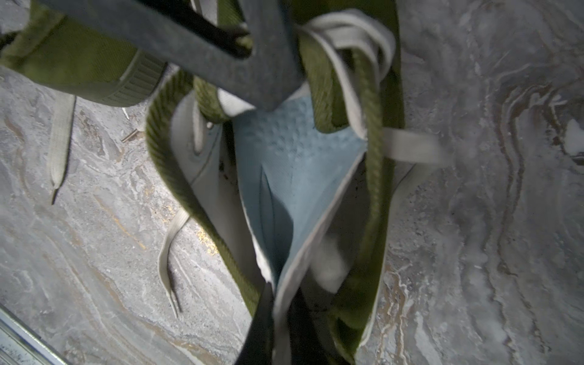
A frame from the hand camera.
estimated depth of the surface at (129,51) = 0.131 m
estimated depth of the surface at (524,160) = 0.138 m
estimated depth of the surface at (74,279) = 0.197 m
